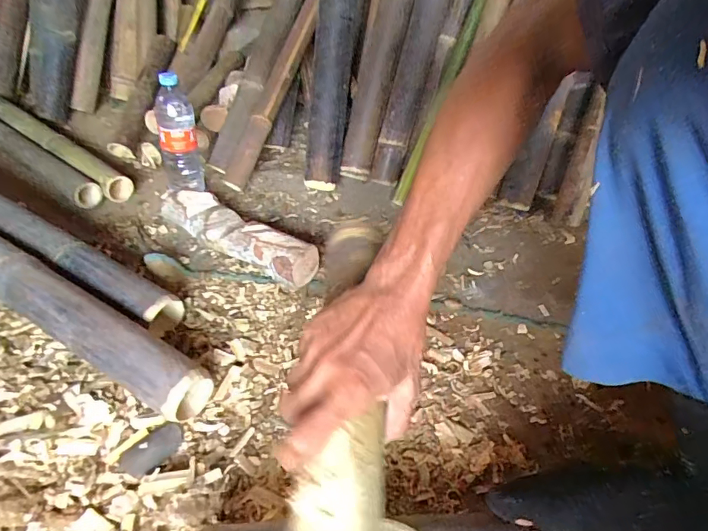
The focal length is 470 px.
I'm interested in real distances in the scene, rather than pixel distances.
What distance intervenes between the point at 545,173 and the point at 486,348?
1.407 feet

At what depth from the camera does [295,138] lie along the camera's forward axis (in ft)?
3.771

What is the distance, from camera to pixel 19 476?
52.4cm

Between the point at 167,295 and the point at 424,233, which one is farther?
the point at 167,295

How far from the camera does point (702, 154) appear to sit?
0.197 meters

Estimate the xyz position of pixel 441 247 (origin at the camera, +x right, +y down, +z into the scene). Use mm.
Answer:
(71, -15, 375)

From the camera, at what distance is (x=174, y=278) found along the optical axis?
0.739m

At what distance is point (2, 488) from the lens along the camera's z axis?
1.687 ft

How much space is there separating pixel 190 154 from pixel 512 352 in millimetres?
688

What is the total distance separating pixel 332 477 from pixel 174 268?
1.781 feet

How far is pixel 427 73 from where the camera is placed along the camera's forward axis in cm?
94.8

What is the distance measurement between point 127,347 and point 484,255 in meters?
0.580

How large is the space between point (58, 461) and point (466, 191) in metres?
0.530

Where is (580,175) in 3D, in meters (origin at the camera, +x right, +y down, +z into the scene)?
(0.420, -0.167, 0.852)

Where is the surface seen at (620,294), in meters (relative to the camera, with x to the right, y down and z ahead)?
(0.161, 0.017, 0.275)

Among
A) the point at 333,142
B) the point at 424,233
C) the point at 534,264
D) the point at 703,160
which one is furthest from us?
the point at 333,142

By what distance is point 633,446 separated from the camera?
1.767 feet

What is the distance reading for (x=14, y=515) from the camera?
1.604 feet

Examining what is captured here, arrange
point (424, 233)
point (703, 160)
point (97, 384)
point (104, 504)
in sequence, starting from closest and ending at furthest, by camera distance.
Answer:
point (703, 160) < point (424, 233) < point (104, 504) < point (97, 384)

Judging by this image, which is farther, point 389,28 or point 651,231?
point 389,28

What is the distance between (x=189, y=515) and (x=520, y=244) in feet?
2.207

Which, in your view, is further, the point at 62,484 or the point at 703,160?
the point at 62,484

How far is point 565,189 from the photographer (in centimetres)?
87.2
